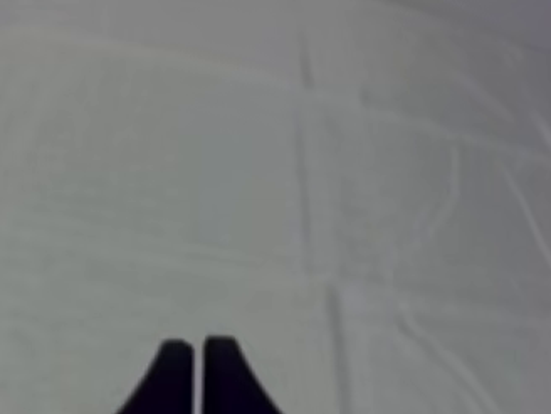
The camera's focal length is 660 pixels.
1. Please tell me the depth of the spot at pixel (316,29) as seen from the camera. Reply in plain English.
The spot at pixel (316,29) is at a depth of 21.9 in.
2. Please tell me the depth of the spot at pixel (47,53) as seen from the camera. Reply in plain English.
The spot at pixel (47,53) is at a depth of 17.1 in.
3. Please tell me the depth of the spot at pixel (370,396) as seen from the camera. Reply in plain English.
The spot at pixel (370,396) is at a depth of 12.4 in.
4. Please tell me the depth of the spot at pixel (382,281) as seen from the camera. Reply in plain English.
The spot at pixel (382,281) is at a depth of 14.6 in.
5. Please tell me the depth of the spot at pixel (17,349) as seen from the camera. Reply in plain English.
The spot at pixel (17,349) is at a depth of 10.8 in.
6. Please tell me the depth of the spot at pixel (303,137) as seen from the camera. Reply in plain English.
The spot at pixel (303,137) is at a depth of 17.5 in.
